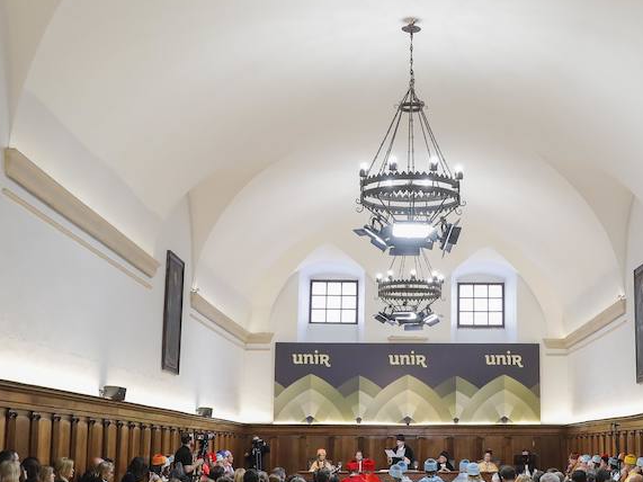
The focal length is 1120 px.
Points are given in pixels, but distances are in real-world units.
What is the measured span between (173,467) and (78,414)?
157 cm

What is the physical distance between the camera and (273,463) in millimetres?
28272

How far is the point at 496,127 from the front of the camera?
1890 cm

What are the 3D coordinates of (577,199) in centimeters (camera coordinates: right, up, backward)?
(486, 78, -2102)

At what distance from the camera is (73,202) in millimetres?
13754

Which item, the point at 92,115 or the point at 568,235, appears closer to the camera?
the point at 92,115

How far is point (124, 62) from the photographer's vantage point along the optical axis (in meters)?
13.3

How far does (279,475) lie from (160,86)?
5414 mm

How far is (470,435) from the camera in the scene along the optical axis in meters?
27.9

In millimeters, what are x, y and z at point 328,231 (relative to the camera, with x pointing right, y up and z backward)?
(192, 236, -27689)

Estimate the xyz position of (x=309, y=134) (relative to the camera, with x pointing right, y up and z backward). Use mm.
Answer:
(-193, 1830, -19466)

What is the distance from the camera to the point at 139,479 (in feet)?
42.2

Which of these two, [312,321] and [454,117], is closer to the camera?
[454,117]

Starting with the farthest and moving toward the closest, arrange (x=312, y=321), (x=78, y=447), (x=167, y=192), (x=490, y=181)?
(x=312, y=321) → (x=490, y=181) → (x=167, y=192) → (x=78, y=447)

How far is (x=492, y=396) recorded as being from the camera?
1113 inches

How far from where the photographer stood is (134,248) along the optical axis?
16.9 m

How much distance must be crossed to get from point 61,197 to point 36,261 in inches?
31.8

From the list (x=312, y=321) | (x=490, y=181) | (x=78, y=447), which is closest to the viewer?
(x=78, y=447)

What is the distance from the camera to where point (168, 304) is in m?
20.0

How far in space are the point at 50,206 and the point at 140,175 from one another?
10.6ft

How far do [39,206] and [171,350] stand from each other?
7719 millimetres

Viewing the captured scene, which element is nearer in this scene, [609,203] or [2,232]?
[2,232]

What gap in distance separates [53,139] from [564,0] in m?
6.16
